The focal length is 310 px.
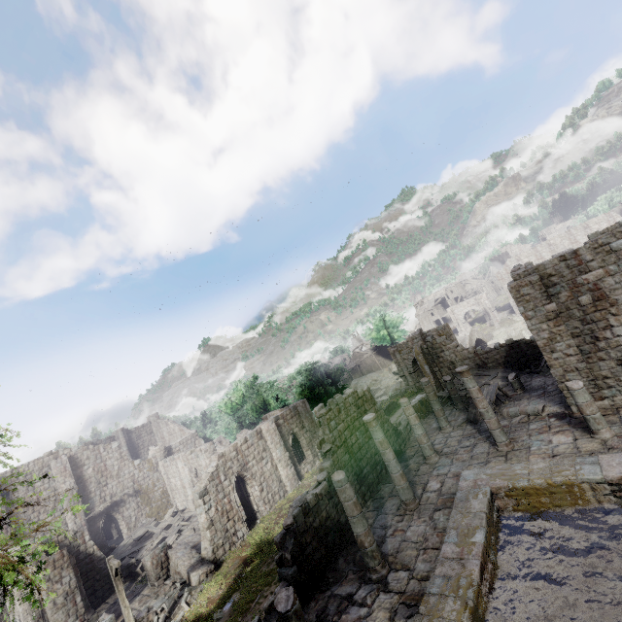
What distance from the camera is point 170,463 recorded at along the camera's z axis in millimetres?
36594

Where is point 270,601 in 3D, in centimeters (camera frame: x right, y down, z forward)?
(-135, 968, 1038)

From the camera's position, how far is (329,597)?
10.3 m

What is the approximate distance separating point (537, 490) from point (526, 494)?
42cm

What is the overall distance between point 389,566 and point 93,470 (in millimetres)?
35246

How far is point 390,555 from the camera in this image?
10922 millimetres

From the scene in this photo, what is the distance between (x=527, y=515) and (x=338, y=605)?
674 centimetres

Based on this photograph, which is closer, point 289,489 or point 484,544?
point 484,544

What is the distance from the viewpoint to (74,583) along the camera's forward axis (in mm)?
18031

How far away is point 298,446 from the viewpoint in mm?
31609

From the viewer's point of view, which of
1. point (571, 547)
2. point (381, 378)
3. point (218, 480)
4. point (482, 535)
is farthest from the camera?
point (381, 378)

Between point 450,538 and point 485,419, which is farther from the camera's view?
point 485,419

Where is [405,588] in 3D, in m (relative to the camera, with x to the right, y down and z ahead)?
(2.85, 8.34, 9.35)

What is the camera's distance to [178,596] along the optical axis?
57.1 ft

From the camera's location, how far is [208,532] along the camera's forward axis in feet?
66.4

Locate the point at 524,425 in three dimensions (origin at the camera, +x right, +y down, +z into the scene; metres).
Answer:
(10.48, 5.61, 15.28)

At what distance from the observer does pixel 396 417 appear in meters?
31.4

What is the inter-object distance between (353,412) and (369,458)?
240 centimetres

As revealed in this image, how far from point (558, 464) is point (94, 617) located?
25.7 meters

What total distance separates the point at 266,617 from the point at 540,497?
9934 mm

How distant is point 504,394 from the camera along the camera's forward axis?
19562 millimetres

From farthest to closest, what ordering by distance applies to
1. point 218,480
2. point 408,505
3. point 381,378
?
point 381,378
point 218,480
point 408,505
